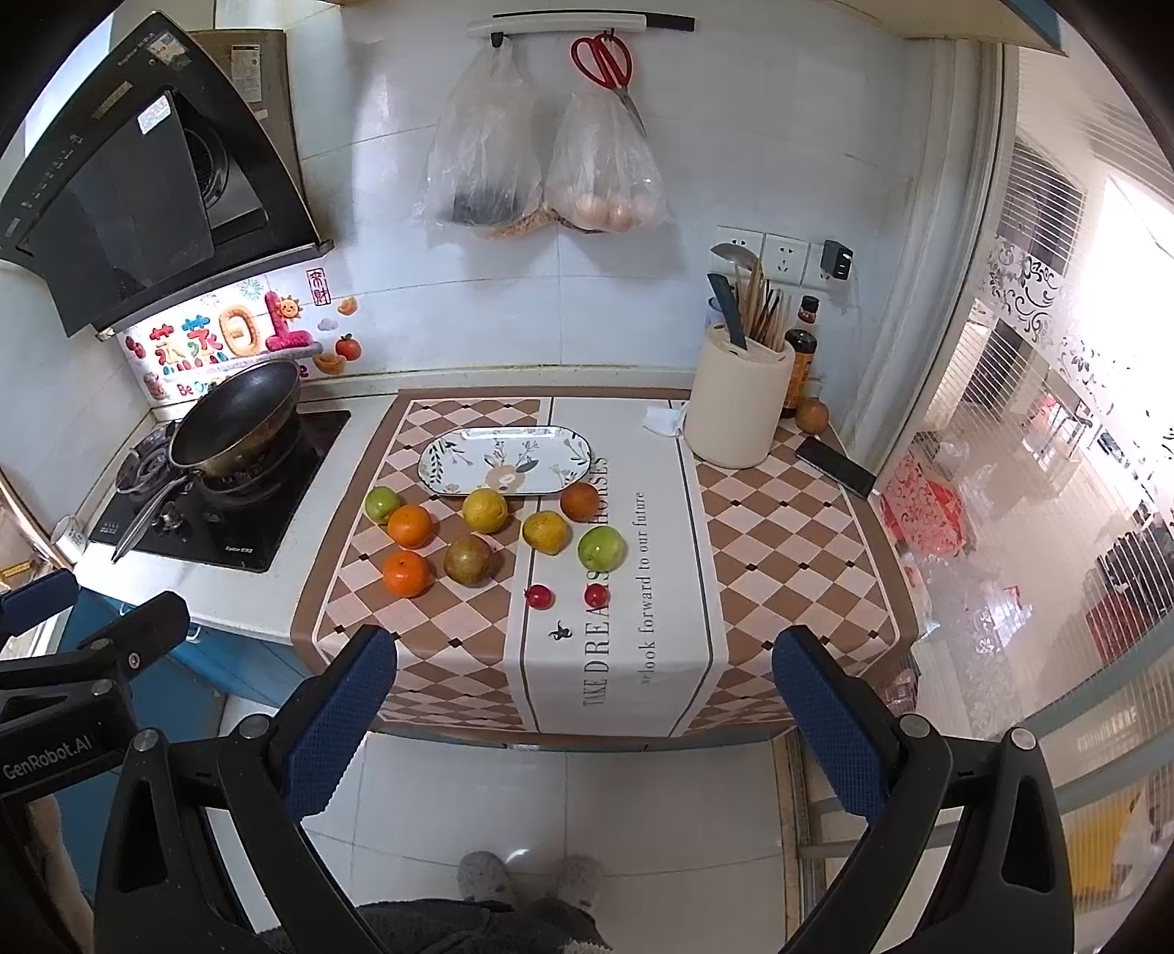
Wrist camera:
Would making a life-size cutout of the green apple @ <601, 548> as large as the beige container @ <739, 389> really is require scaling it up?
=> yes
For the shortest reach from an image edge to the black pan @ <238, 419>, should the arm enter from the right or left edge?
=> left
